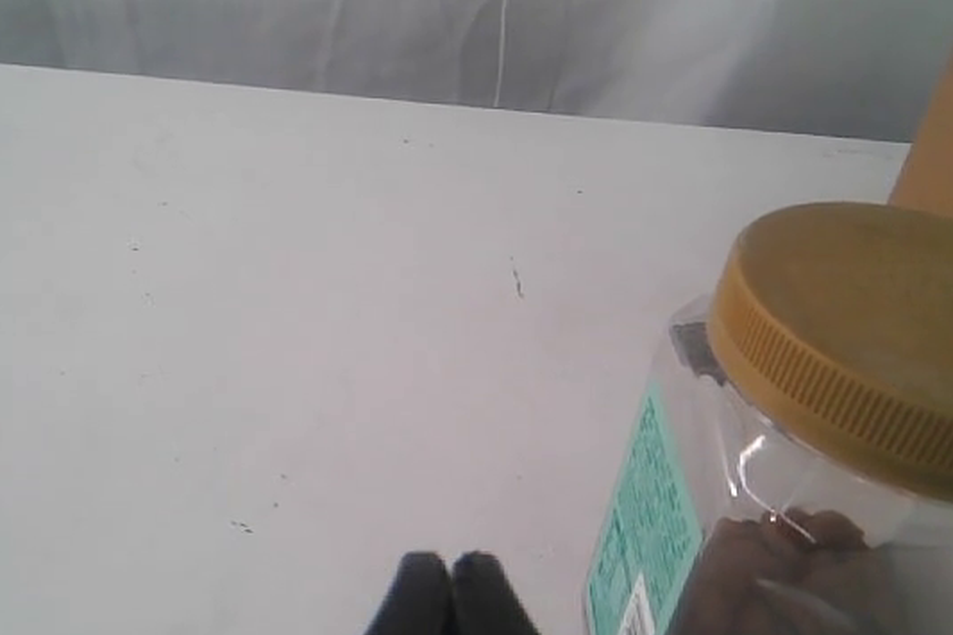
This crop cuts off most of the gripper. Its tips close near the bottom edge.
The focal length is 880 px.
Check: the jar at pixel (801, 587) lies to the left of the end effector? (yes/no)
no
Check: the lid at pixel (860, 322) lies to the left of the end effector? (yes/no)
no
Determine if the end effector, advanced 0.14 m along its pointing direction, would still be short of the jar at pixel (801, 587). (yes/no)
no
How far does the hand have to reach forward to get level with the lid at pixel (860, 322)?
about 73 mm
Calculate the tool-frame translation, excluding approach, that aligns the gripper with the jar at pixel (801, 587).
right 75 mm, then down 35 mm
